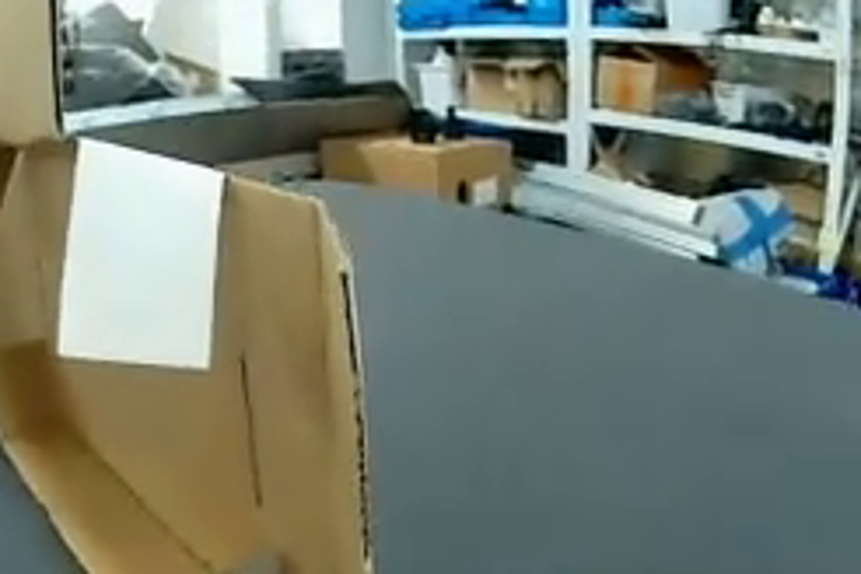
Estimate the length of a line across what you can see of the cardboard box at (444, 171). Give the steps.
Real size: about 62.9 cm
Endpoints: (323, 171), (512, 171)
Apparent size = 512 - 323 = 189 px
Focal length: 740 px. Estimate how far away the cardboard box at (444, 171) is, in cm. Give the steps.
Distance from the camera = focal length * real size / apparent size = 740 * 62.9 / 189 = 246.3 cm
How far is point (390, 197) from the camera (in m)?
0.87
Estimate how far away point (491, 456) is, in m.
0.32
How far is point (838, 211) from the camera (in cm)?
210.7
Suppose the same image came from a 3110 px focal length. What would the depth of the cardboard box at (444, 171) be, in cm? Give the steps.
Distance from the camera = focal length * real size / apparent size = 3110 * 62.9 / 189 = 1035.0 cm
